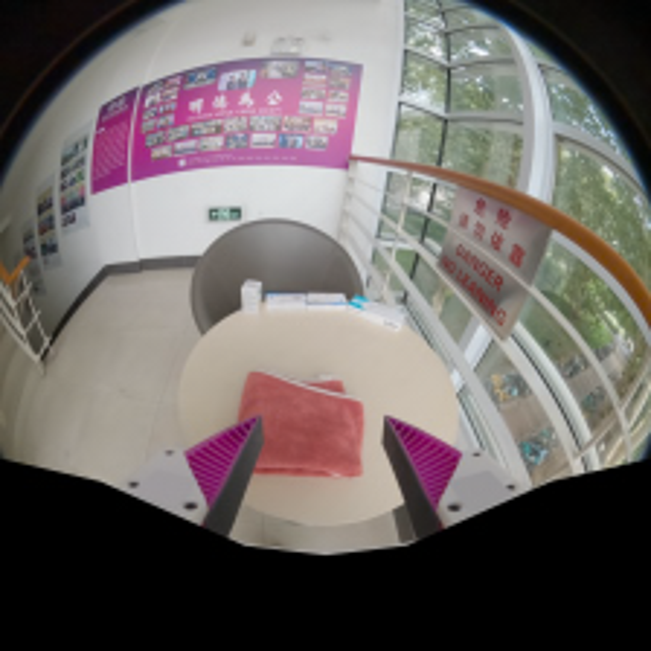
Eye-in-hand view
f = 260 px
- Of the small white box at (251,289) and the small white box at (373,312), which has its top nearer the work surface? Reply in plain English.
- The small white box at (373,312) is less tall.
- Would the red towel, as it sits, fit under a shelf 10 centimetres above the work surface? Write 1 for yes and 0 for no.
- 1
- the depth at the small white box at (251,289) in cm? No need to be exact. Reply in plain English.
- It's about 62 centimetres away.
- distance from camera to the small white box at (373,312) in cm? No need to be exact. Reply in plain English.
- 68 centimetres or so.
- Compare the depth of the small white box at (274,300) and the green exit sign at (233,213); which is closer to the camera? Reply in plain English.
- The small white box, it seems.
